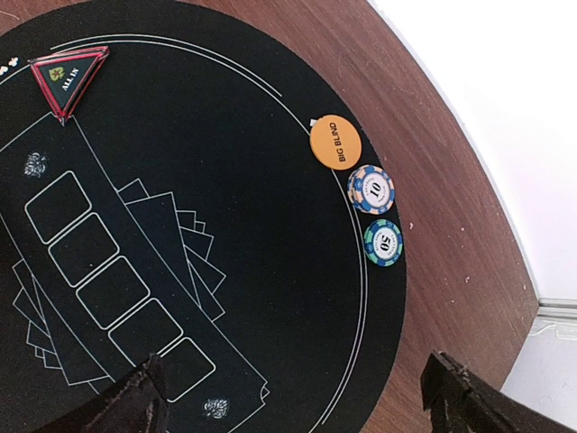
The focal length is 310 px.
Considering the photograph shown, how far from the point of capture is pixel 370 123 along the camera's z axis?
10.87 inches

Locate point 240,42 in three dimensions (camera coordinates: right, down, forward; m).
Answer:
(-0.045, -0.146, 0.231)

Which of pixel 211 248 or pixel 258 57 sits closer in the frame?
pixel 211 248

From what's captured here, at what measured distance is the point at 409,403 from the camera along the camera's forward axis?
0.864 ft

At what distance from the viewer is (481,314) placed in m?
0.319

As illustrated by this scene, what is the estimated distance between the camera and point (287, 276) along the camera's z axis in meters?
0.226

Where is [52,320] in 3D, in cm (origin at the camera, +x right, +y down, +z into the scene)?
(-16.4, 7.3, 15.6)

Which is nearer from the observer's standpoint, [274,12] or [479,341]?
[274,12]

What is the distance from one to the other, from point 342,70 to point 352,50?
35mm

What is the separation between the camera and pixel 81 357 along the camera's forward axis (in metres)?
0.160

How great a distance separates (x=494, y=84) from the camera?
285 millimetres

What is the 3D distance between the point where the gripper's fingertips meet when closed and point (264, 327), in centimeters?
12.8

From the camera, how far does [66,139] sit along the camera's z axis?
172 mm

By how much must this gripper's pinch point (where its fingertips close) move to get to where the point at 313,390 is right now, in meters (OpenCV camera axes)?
(0.015, 0.090, 0.131)

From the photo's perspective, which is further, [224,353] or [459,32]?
[459,32]

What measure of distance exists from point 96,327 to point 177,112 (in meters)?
0.163

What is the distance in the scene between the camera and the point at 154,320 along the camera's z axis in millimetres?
185

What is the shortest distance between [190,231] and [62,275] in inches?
3.87

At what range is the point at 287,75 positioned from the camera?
0.245 m

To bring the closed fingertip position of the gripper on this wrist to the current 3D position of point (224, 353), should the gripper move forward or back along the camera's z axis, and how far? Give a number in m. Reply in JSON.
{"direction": "forward", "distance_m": 0.109}

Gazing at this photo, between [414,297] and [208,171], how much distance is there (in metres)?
0.219

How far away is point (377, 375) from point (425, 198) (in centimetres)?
18.1

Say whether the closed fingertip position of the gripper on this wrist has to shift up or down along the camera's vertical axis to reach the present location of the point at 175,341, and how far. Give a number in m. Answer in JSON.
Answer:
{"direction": "down", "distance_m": 0.033}

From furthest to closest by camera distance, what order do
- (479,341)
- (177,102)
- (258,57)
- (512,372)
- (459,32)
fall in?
(512,372) > (479,341) > (459,32) > (258,57) > (177,102)

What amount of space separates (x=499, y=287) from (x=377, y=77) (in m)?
0.311

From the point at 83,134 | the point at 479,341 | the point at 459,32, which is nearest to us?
the point at 83,134

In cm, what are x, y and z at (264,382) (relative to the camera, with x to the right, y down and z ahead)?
(-2.2, 12.8, 20.9)
